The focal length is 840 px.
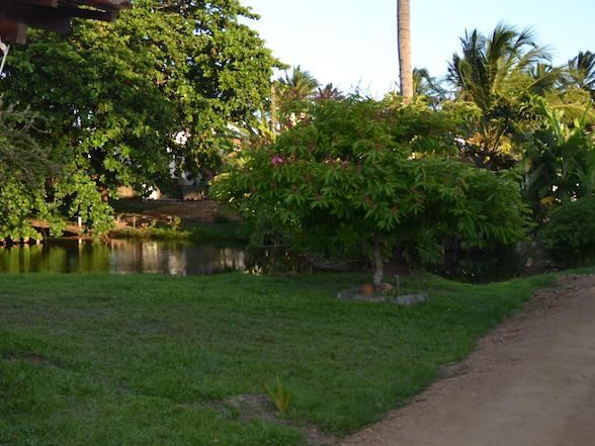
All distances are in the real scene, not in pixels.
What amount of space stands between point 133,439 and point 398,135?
6.71 metres

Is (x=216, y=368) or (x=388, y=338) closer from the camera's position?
(x=216, y=368)

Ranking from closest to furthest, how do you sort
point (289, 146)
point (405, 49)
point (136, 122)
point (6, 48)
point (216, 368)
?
point (6, 48) < point (216, 368) < point (289, 146) < point (405, 49) < point (136, 122)

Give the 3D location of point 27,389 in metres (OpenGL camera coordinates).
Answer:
(-1.82, -1.13, -5.54)

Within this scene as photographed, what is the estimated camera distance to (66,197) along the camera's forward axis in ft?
75.7

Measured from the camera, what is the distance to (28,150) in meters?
5.75

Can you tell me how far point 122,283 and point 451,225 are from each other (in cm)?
466

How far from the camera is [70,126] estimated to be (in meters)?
22.1

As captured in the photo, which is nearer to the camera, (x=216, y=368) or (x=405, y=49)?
(x=216, y=368)

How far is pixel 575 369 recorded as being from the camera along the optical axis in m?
6.89

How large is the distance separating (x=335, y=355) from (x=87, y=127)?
16.4 m

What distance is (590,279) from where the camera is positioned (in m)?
13.4

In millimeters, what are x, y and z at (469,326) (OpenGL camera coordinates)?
(1880, -1140, -9435)

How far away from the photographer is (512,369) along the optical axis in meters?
6.94

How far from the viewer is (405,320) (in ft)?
31.2

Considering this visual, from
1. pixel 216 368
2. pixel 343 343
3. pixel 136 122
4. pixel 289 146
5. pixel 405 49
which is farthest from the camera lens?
pixel 136 122

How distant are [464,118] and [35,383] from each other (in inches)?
284

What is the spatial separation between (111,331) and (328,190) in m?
3.09

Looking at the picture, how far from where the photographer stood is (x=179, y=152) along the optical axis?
2503 centimetres

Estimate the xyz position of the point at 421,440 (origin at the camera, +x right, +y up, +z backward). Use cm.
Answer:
(72, -127, -497)

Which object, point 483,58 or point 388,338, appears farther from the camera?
point 483,58

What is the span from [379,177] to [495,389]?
415cm

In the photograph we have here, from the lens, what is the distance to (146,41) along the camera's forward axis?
23.5m
